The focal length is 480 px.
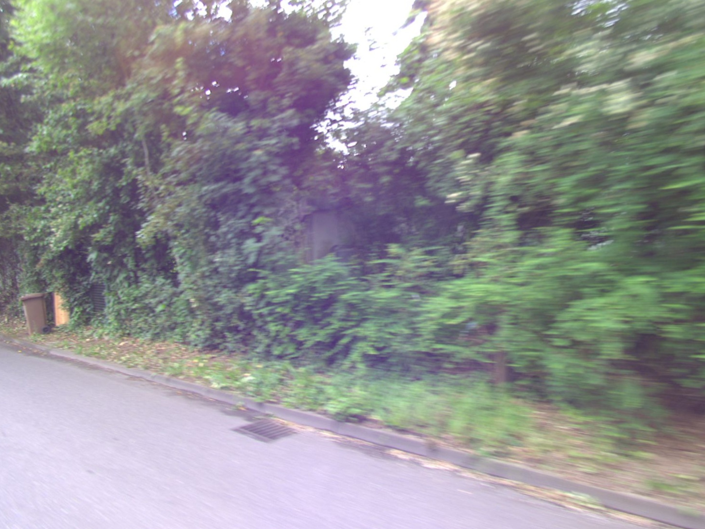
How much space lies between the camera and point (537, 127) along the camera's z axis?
12.3ft

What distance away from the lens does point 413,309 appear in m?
5.13

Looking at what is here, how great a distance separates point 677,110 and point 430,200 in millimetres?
4129

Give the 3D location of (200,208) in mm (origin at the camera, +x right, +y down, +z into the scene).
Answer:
(-2198, -777, 6825)

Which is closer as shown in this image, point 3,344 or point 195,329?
point 195,329

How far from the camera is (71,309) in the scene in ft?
35.1

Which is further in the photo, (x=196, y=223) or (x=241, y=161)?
(x=196, y=223)

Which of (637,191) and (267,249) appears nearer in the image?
(637,191)

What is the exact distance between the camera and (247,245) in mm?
5798

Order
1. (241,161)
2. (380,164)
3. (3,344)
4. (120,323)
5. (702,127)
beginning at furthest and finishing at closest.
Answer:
(3,344)
(120,323)
(380,164)
(241,161)
(702,127)

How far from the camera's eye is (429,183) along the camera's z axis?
6.58m

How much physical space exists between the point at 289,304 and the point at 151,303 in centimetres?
285

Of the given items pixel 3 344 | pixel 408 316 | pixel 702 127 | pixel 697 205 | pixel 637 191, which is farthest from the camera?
pixel 3 344

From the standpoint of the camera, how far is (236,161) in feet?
20.6

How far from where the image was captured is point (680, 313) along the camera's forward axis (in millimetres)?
3181

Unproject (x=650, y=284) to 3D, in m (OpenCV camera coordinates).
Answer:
(1.93, 0.12, 3.27)

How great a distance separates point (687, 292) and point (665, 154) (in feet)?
2.89

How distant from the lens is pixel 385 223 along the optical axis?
7119mm

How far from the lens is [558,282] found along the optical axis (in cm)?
394

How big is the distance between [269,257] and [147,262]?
3.52 metres

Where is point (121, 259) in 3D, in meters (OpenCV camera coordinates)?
(-4.29, -0.09, 8.70)

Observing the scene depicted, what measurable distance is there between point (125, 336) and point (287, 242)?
454cm

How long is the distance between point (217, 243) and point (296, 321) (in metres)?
1.79
